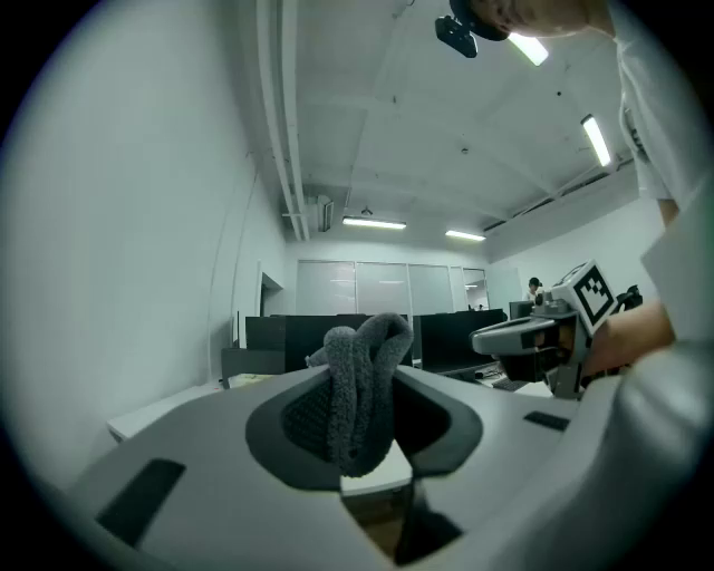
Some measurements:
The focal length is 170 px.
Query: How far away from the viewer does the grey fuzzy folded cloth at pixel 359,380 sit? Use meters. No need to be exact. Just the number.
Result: 0.08
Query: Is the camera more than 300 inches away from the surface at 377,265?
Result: no
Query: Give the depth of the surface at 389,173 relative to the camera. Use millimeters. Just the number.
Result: 2704
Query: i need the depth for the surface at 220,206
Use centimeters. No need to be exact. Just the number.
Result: 102
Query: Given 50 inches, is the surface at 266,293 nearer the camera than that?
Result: no
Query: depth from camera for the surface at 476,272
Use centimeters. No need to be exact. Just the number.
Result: 420
